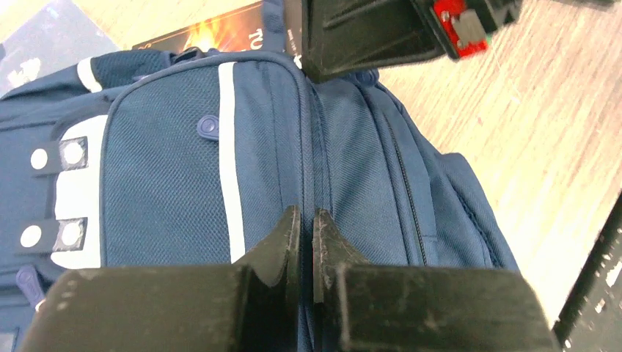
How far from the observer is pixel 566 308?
0.742 feet

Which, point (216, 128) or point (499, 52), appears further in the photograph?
point (499, 52)

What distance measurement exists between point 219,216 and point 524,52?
0.979ft

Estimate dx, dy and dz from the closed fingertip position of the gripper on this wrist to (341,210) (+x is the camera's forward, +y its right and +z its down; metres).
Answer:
(0.011, 0.019, -0.001)

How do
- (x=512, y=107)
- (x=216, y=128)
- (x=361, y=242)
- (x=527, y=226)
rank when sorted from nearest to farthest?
(x=361, y=242)
(x=216, y=128)
(x=527, y=226)
(x=512, y=107)

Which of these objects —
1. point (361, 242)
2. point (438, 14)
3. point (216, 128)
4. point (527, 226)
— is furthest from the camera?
point (527, 226)

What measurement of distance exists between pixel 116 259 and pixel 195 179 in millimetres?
70

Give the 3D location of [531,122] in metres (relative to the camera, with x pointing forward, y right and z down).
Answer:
(0.265, 0.186, -0.046)

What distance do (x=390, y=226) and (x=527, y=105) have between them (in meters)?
0.200

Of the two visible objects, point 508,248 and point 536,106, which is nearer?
point 508,248

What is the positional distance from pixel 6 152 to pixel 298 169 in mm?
265

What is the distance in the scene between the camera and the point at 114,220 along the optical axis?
193mm

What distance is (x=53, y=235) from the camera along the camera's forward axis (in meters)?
0.223

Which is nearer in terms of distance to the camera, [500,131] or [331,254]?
[331,254]

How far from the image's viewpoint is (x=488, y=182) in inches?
10.15

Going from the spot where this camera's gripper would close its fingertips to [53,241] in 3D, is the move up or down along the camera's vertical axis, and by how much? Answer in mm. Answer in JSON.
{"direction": "down", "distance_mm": 27}

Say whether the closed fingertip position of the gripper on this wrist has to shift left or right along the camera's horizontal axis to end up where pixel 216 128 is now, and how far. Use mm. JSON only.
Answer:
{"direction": "left", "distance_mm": 50}

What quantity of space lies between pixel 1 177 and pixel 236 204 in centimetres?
22.4

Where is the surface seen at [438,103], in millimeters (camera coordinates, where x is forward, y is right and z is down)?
(284, 115, -66)

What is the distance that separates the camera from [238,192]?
0.557ft

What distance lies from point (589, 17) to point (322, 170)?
305 millimetres

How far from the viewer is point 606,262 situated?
0.229m

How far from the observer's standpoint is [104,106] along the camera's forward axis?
9.73 inches

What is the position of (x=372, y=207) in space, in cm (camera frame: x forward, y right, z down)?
(16.2, 3.1, 1.6)

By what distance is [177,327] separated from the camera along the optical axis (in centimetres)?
3.0

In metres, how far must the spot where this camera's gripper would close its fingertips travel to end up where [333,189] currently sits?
0.022

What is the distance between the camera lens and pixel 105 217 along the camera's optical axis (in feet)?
0.642
